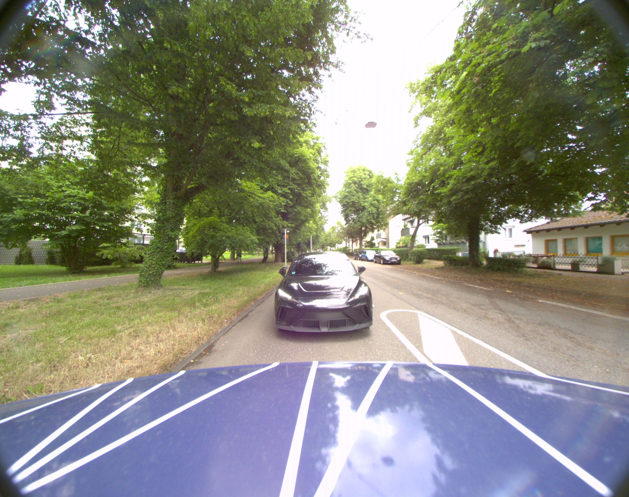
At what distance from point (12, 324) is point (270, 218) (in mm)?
11300

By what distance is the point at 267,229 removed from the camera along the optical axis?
44.3ft

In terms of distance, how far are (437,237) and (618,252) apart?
14.5 metres

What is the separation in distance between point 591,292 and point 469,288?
12.6ft

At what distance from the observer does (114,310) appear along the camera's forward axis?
540 centimetres

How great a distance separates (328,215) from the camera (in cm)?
5340

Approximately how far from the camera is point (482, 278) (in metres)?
11.5

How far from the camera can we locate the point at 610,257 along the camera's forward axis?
12752mm

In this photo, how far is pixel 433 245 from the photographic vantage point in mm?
30563

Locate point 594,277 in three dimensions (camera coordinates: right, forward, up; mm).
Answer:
(13507, 10564, -1408)

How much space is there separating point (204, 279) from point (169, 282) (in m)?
1.42

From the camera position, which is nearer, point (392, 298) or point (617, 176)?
point (392, 298)

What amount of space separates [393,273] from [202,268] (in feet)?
47.3

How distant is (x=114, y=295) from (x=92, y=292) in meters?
0.87

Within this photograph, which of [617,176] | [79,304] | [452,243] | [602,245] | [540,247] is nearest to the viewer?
[79,304]

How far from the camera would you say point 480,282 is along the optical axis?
10.2 metres

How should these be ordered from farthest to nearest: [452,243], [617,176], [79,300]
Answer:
[452,243] > [617,176] > [79,300]

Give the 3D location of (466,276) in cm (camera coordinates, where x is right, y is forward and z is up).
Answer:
(848, 1224, -158)

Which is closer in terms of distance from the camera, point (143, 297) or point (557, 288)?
point (143, 297)

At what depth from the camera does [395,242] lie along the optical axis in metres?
46.2

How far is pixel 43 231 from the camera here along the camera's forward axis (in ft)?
39.0

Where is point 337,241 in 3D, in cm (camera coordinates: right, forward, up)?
(780, 7573, 240)
